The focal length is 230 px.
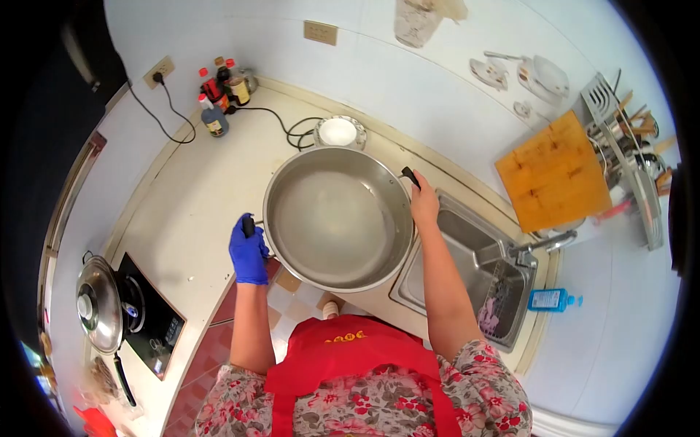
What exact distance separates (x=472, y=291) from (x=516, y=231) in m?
0.374

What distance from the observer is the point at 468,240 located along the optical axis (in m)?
1.048

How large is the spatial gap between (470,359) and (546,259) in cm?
96.2

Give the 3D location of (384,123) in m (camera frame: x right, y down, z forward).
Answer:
(0.150, -0.361, 0.773)

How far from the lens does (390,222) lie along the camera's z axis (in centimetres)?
60.4

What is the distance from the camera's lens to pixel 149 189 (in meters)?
0.674

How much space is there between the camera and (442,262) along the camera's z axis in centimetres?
39.8

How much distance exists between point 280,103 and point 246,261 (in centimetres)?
73.5

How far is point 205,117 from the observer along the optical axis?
0.646m

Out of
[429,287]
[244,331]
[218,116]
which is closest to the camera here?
[244,331]

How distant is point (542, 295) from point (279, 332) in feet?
4.581

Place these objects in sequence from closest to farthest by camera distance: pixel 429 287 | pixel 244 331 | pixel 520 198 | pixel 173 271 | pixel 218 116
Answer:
pixel 244 331
pixel 429 287
pixel 520 198
pixel 173 271
pixel 218 116

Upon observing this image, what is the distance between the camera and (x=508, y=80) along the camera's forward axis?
370 mm

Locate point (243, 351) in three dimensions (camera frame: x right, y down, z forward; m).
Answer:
(-0.171, 0.221, 0.306)

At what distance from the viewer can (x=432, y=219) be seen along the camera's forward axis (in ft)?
1.489

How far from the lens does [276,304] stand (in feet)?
4.281

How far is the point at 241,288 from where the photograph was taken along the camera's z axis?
334mm

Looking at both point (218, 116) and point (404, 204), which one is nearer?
point (404, 204)

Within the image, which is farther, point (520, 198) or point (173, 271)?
point (173, 271)

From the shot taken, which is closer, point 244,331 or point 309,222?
point 244,331

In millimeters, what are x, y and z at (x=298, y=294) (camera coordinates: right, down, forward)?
(-277, 453, 1310)

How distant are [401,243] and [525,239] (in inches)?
25.84

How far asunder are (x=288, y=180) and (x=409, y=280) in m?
0.488
